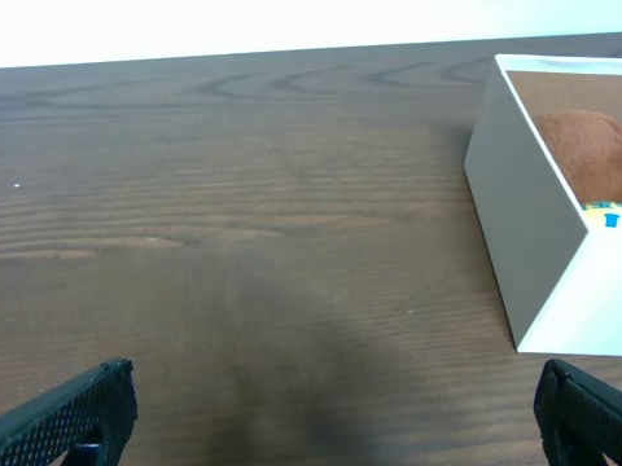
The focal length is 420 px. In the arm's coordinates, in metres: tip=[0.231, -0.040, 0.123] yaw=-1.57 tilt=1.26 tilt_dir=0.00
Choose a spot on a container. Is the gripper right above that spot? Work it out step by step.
Container: pixel (561, 259)
Going straight down, the gripper lands: below the image
Gap right in the image ≈ 0.111 m
Gap up in the image ≈ 0.090 m
Image right, in the arm's axes = (cos(yaw), sin(yaw)) = (cos(-1.57), sin(-1.57)) = (0.001, -1.000)
Image up, in the arm's axes = (-sin(yaw), cos(yaw)) = (1.000, 0.001)
Move = gap right * image right + gap up * image up = 0.111 * (0.001, -1.000) + 0.090 * (1.000, 0.001) = (0.090, -0.111) m
New position = tip + move = (0.231, -0.040) + (0.090, -0.111) = (0.321, -0.151) m
Length of the move = sqrt(0.090^2 + (-0.111)^2) = 0.143 m
Lined up (within 0.02 m)? 0.143 >= 0.02, so no
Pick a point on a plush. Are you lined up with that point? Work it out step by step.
Plush: pixel (592, 153)
Going straight down, the gripper lands: below the image
Gap right in the image ≈ 0.160 m
Gap up in the image ≈ 0.173 m
Image right, in the arm's axes = (cos(yaw), sin(yaw)) = (cos(-1.57), sin(-1.57)) = (0.001, -1.000)
Image up, in the arm's axes = (-sin(yaw), cos(yaw)) = (1.000, 0.001)
Move = gap right * image right + gap up * image up = 0.160 * (0.001, -1.000) + 0.173 * (1.000, 0.001) = (0.173, -0.160) m
New position = tip + move = (0.231, -0.040) + (0.173, -0.160) = (0.404, -0.200) m
Length of the move = sqrt(0.173^2 + (-0.160)^2) = 0.236 m
Lined up (within 0.02 m)? 0.236 >= 0.02, so no
